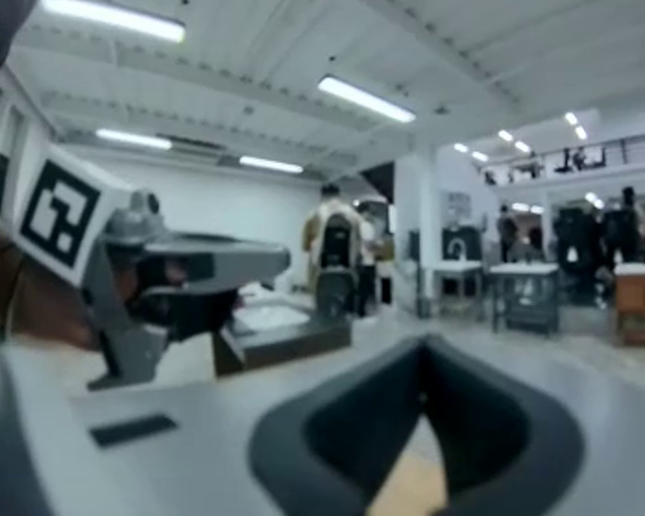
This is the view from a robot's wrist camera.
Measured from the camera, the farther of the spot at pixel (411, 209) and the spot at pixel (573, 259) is the spot at pixel (411, 209).
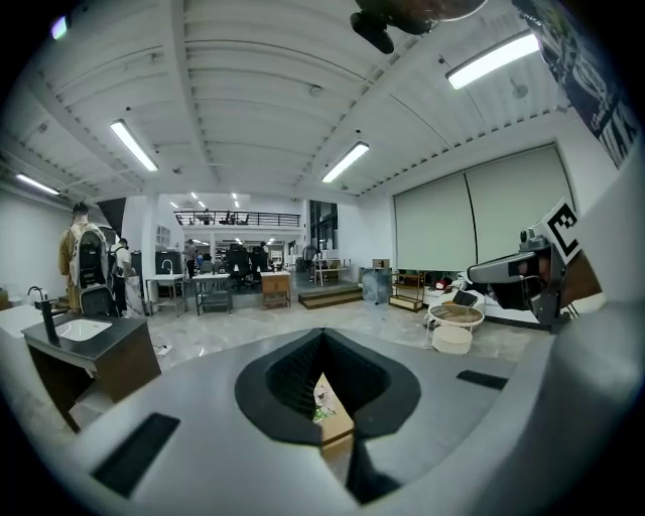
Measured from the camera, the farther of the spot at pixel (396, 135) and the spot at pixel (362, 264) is the spot at pixel (362, 264).
